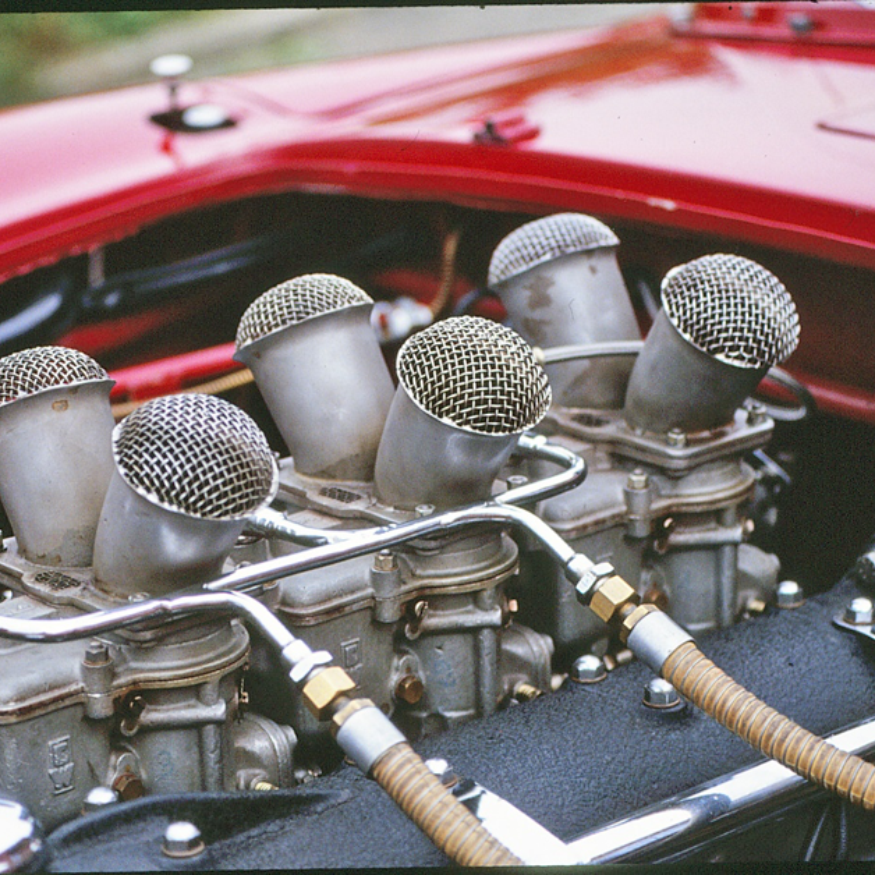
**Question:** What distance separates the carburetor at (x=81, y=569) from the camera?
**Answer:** approximately 108.9 cm

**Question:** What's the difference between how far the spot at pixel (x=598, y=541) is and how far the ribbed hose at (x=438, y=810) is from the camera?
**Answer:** approximately 28.5 cm

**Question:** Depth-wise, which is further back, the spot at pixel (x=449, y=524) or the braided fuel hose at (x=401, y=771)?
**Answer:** the spot at pixel (x=449, y=524)

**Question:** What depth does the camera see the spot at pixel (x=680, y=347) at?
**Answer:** approximately 120.4 cm

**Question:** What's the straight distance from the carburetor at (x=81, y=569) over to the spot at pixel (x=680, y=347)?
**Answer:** approximately 38.4 cm

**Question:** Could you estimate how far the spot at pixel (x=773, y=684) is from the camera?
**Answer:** approximately 117.8 cm

